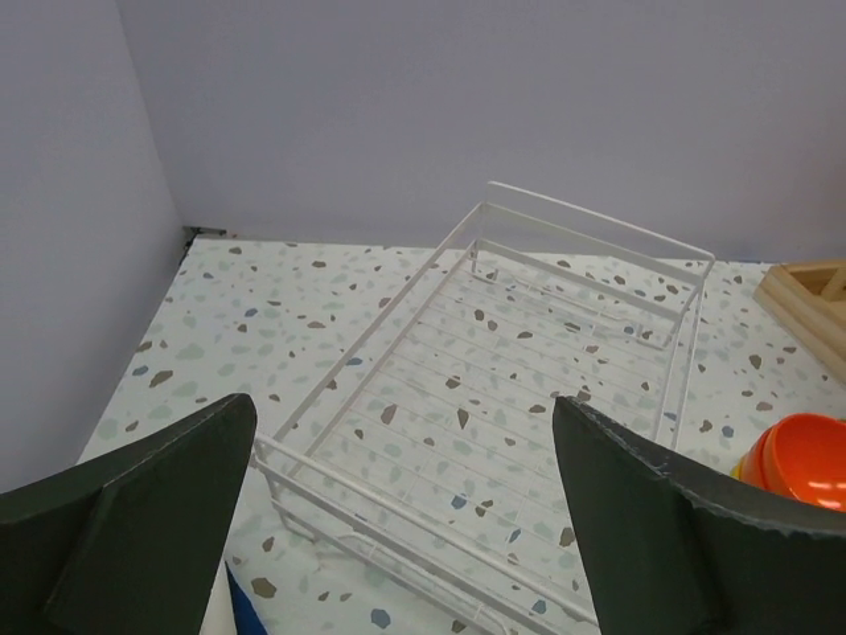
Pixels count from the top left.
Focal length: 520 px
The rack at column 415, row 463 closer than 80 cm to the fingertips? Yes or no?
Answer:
Yes
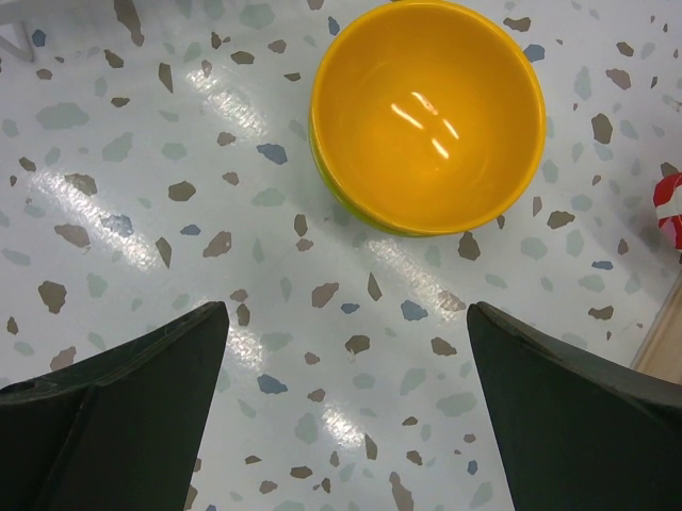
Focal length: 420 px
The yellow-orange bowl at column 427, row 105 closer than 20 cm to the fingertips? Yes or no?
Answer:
Yes
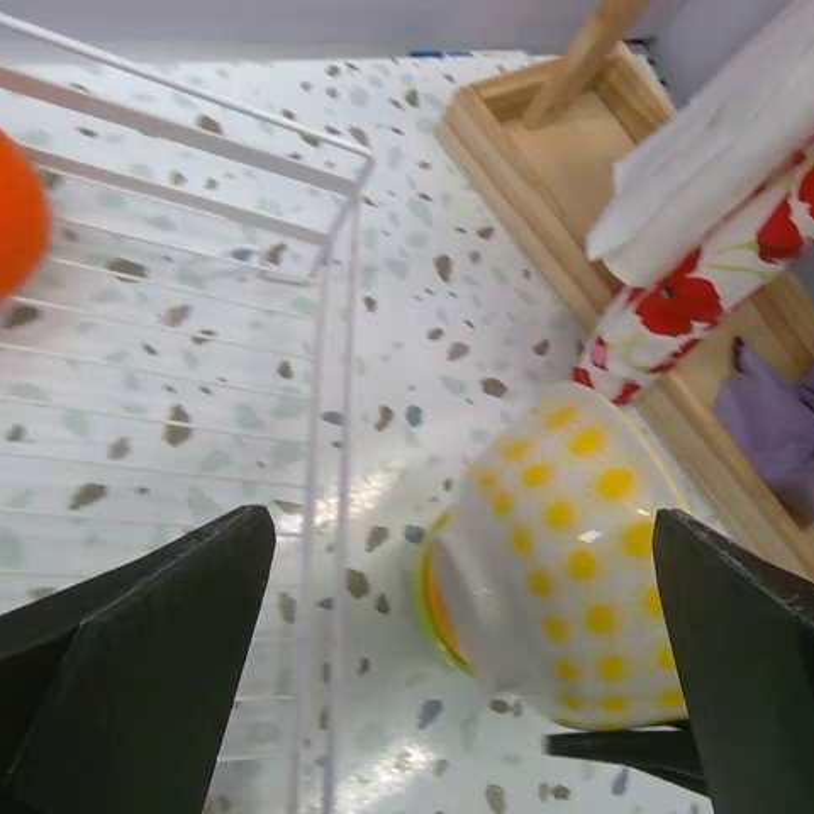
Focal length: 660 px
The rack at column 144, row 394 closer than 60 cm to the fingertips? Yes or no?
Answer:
Yes
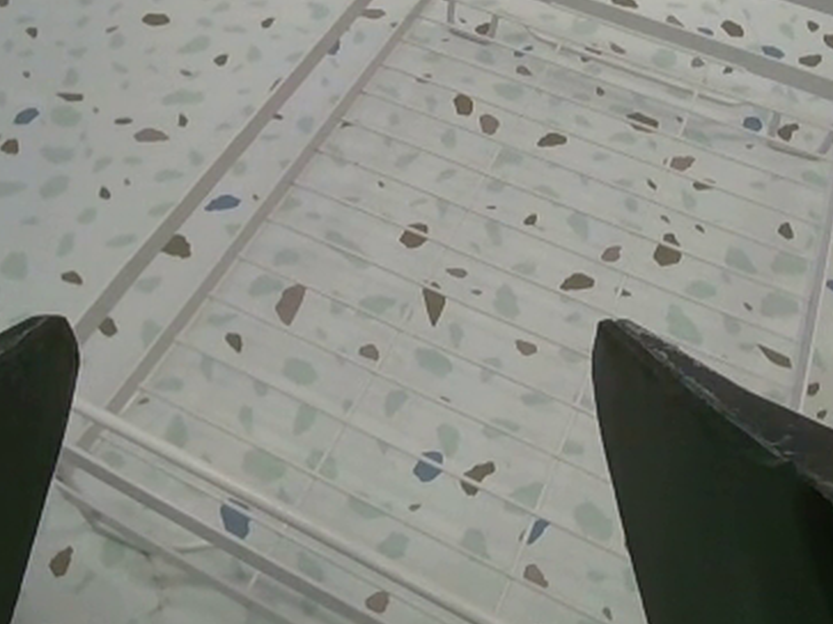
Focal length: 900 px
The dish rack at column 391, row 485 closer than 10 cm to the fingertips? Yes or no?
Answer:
No
